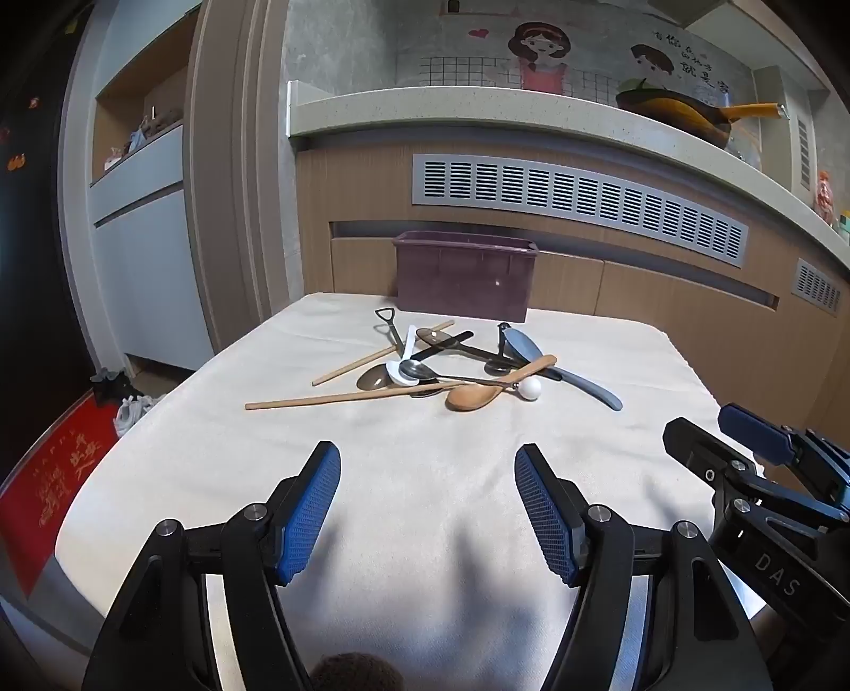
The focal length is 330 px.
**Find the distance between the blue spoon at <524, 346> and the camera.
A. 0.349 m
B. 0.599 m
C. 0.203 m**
A. 0.349 m

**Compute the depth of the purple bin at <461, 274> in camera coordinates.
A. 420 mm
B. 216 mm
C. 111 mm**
A. 420 mm

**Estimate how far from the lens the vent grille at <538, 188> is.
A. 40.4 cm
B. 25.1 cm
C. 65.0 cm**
A. 40.4 cm

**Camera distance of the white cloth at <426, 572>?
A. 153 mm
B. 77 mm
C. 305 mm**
A. 153 mm

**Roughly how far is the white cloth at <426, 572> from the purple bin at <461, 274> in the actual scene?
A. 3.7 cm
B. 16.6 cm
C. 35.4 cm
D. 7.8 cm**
C. 35.4 cm

